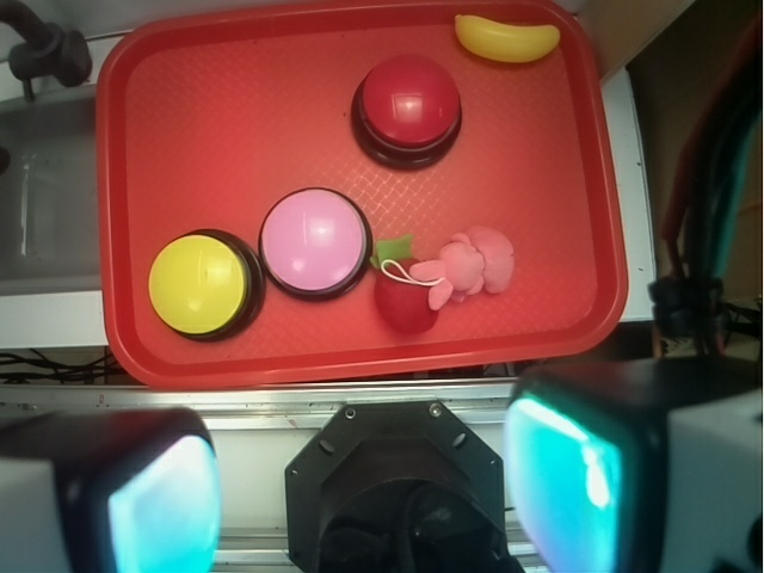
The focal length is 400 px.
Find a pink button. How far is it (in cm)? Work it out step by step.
Location: (313, 240)
Edge pixels: (259, 243), (371, 243)
Size in the image = 371 - 259 = 112 px
Actual size ~ 8.1 cm
Depth = focal length * actual size / size in the image = 400 * 8.1 / 112 = 28.9 cm
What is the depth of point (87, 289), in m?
0.31
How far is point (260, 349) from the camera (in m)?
0.30
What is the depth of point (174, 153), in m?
0.31
